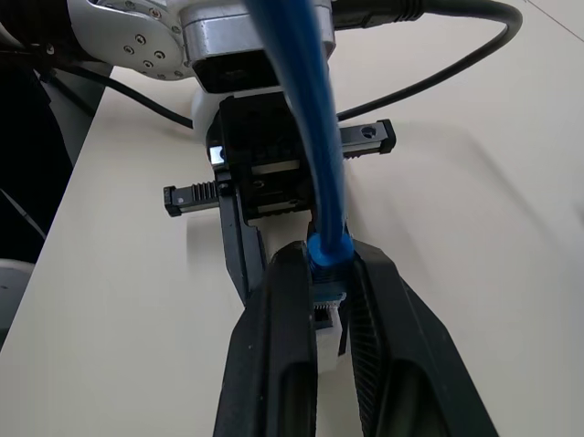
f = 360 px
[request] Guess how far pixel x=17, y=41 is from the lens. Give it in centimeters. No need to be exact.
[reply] 19 cm
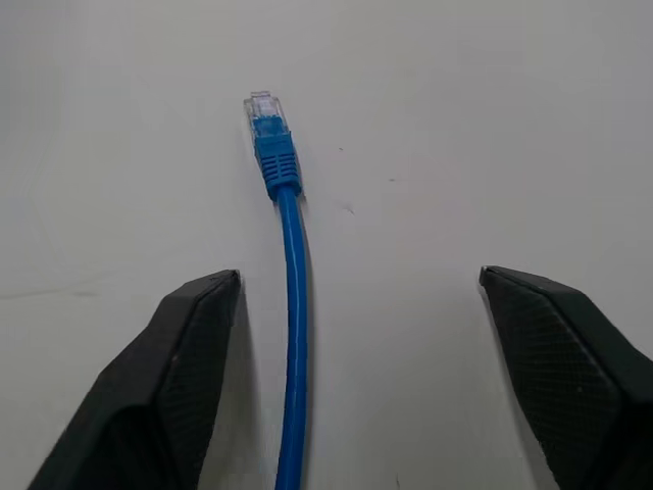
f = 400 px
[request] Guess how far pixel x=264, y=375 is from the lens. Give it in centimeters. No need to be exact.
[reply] 9 cm
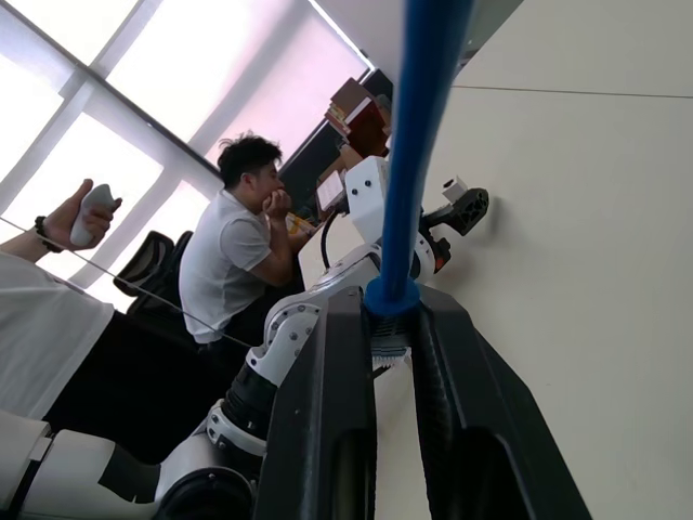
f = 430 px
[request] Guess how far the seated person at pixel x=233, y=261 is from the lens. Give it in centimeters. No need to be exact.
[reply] 106 cm
